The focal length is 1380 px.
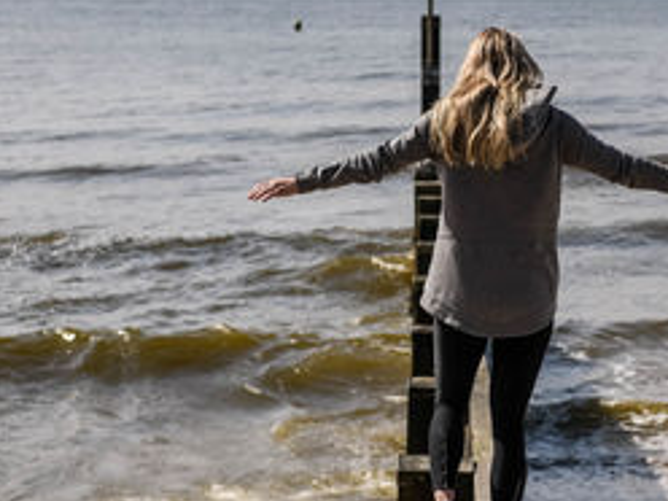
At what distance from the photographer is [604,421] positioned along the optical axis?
1011 cm

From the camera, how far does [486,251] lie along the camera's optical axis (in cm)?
456

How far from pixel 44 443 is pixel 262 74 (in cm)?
3719

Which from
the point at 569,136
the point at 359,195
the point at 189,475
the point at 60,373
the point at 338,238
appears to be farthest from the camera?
the point at 359,195

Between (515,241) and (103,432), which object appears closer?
(515,241)

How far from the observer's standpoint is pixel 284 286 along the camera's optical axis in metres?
15.2

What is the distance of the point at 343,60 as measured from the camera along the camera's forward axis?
54.3 metres

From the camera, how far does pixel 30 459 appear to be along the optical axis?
32.8ft

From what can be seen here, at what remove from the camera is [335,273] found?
15.7 meters

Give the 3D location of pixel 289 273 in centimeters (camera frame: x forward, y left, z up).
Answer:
(1580, 49, -26)

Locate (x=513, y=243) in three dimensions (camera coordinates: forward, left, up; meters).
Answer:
(4.56, -0.60, 0.02)

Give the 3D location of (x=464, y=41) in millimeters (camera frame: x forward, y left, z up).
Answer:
(74026, -7041, 11250)

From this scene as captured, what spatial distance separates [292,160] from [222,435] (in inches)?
625

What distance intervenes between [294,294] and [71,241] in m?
4.03

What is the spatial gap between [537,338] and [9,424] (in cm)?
697

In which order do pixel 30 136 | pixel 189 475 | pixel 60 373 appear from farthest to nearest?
pixel 30 136 → pixel 60 373 → pixel 189 475

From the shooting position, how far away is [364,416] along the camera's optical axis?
1071cm

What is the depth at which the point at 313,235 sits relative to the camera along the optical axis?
17567 millimetres

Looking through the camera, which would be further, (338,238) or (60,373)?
(338,238)

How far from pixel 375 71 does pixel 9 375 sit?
36819 millimetres

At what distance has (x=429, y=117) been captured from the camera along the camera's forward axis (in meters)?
4.49

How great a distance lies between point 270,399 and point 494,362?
6.65 m

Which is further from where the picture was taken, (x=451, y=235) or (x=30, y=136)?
(x=30, y=136)
